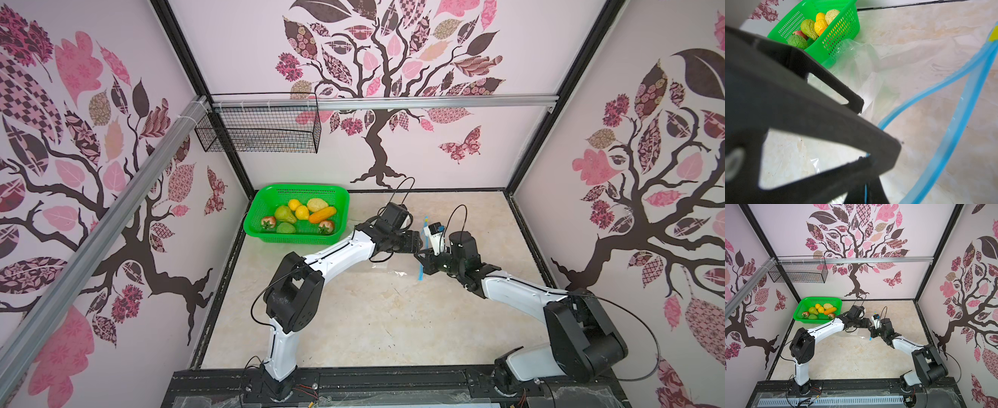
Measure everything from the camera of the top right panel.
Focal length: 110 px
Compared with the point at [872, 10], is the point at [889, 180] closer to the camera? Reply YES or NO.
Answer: YES
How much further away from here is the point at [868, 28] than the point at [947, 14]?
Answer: 10.9 centimetres
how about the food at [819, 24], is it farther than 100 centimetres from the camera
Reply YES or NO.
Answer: NO
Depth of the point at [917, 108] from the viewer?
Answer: 20.8 centimetres
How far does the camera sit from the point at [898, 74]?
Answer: 25.4 centimetres
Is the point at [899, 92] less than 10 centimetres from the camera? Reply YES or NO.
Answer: NO
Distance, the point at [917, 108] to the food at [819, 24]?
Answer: 43.8 centimetres
